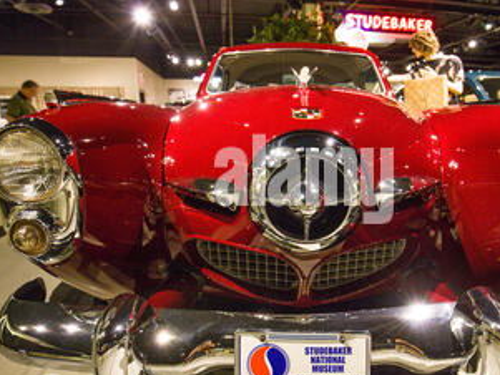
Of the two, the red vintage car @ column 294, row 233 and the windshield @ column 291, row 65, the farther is the windshield.
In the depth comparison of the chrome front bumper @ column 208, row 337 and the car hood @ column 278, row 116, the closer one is the chrome front bumper.
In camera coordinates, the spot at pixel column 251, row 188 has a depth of four feet.
